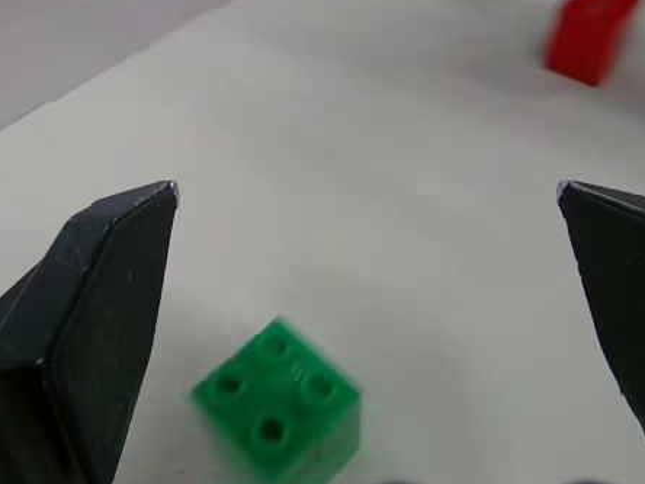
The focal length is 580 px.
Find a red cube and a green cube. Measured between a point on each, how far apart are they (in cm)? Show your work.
Red cube: pixel (590, 32), depth ≈ 26.6 cm
Green cube: pixel (279, 407), depth ≈ 13.4 cm
Gap in the image plane ≈ 18.1 cm
Depth gap = 26.6 - 13.4 = 13.2 cm
Distance = √(gap in the image plane² + depth gap²) = √(18.1² + 13.2²) = 22.4 cm
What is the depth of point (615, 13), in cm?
26.3
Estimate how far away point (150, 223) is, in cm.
8.8
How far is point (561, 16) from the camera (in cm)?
27.1
